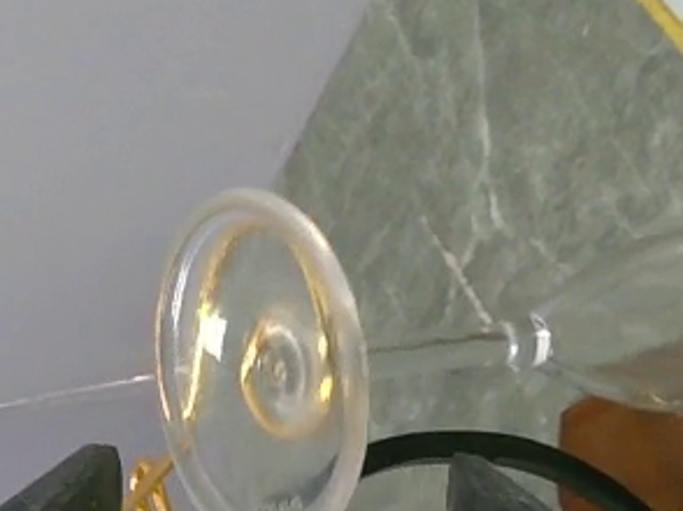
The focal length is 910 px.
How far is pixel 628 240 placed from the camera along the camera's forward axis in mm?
418

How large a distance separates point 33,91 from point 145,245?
0.166 m

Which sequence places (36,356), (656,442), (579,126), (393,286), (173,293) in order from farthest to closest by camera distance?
1. (36,356)
2. (393,286)
3. (579,126)
4. (656,442)
5. (173,293)

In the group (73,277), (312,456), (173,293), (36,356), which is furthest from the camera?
(36,356)

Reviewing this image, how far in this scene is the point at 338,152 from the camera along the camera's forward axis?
57.8 centimetres

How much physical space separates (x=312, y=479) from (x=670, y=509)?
0.275 m

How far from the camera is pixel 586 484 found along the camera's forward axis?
1.173ft

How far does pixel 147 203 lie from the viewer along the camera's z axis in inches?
23.33

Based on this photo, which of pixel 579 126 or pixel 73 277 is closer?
pixel 579 126

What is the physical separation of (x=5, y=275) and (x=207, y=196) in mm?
142

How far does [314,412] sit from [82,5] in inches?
13.67

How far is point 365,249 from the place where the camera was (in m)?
0.563

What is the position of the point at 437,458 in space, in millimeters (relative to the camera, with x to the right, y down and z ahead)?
(34, 73, 323)

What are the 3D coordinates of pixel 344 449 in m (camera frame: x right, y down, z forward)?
(0.001, 0.035, 0.162)

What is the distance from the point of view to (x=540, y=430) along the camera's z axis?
462 mm

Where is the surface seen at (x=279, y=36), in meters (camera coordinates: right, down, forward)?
(-0.036, -0.125, 0.537)

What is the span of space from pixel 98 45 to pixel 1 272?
177 millimetres

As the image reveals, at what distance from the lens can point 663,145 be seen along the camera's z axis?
0.401 metres

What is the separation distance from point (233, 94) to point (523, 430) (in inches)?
10.23

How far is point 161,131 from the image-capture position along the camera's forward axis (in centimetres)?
54.9

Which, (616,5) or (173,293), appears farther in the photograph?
(616,5)

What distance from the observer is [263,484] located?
176 millimetres
